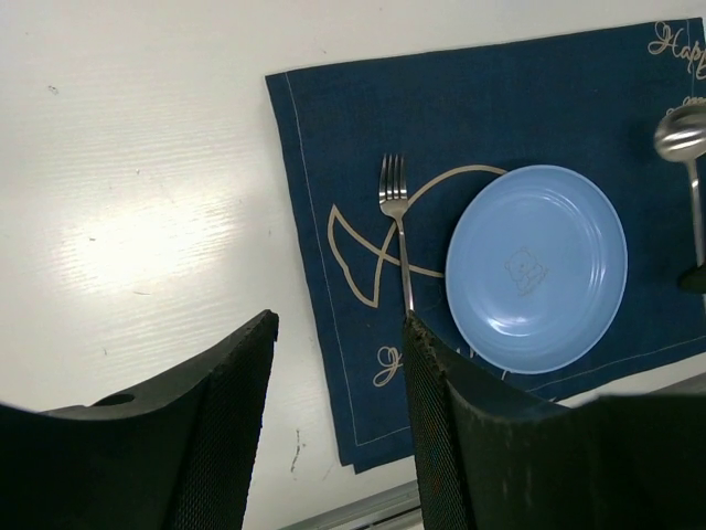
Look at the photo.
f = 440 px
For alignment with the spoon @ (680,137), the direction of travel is right.
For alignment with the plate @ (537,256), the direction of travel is right.
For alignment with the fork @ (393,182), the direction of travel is right.
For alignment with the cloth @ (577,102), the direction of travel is right.
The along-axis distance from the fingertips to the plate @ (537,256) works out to 204 millimeters.
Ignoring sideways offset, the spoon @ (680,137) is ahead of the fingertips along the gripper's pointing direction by 253 millimeters.
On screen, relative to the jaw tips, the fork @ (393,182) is higher.
